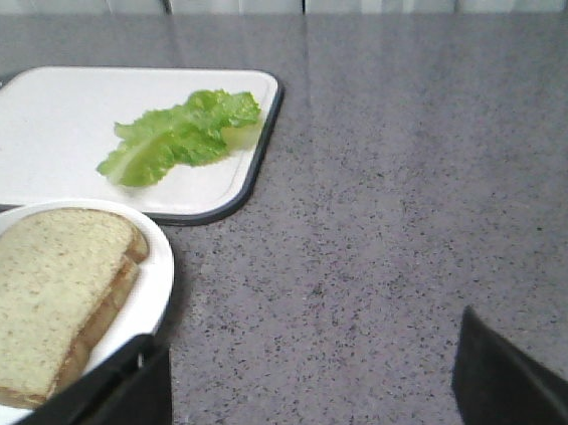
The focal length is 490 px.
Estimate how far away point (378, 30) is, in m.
0.623
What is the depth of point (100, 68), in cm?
56.3
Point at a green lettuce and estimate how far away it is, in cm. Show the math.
Location: (180, 135)
Endpoints: (96, 169), (258, 106)
Apparent span = sqrt((258 - 96)^2 + (169 - 106)^2) = 174 px
Actual span: about 14.9 cm
Distance = focal length * actual span / apparent span = 490 * 14.9 / 174 = 42.0 cm
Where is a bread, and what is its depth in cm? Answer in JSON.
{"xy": [59, 271], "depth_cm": 31.8}
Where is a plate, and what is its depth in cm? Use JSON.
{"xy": [143, 310], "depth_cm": 31.1}
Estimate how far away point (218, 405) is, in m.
0.273
